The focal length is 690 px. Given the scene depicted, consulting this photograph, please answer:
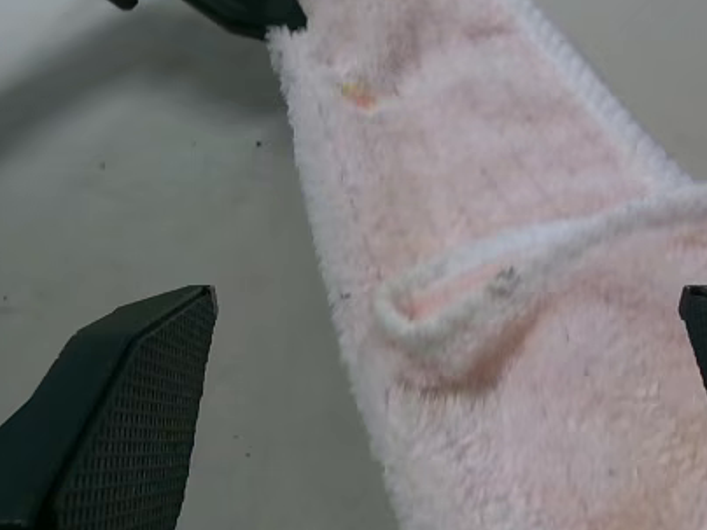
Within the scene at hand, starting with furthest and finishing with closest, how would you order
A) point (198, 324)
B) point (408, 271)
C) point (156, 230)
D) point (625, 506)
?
point (156, 230) > point (408, 271) > point (625, 506) > point (198, 324)

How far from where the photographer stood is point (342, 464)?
0.177 metres

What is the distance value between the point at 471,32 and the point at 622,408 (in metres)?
0.161

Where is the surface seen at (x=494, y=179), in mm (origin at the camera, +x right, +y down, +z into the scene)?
(44, -27, 215)

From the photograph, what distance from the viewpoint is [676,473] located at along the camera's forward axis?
148 millimetres

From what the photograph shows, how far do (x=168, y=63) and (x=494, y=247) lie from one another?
19.9 centimetres

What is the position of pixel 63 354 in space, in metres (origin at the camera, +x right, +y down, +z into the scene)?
(-0.031, 0.010, 0.077)

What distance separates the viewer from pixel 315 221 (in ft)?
0.753

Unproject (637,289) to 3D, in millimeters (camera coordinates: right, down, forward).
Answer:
(71, 6, 172)

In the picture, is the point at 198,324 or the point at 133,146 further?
the point at 133,146

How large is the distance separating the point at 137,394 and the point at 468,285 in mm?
124

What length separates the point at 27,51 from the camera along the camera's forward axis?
1.204ft

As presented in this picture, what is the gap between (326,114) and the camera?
0.807 feet

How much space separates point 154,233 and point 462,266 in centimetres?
11.8

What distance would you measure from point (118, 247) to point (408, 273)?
0.115 meters

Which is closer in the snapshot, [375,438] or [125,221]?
[375,438]

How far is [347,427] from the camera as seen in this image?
0.599 ft

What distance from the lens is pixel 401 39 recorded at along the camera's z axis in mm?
262

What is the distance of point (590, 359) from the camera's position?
0.166 meters

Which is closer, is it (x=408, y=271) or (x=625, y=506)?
(x=625, y=506)

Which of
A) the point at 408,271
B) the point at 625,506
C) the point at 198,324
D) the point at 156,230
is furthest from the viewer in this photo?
the point at 156,230

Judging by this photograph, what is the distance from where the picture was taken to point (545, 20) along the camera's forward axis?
0.256 m
